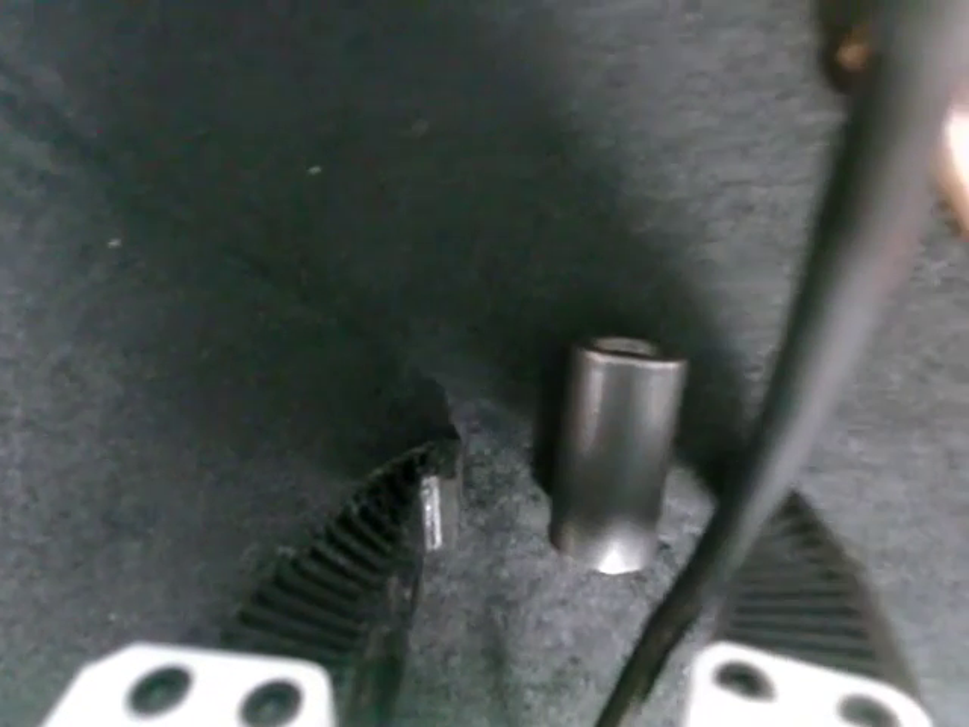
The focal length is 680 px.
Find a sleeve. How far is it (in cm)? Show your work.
Pixel: (613, 446)
Edge pixels: (590, 568), (632, 340)
Size in the image = √((632 − 590)² + (568 − 340)²) = 232 px
Real size ≈ 3.4 cm
Distance from the camera = focal length × real size ÷ size in the image = 680 × 3.4 ÷ 232 = 10.0 cm
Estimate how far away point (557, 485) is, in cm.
10.4
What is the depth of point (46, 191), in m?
0.100
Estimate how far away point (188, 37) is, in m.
0.094
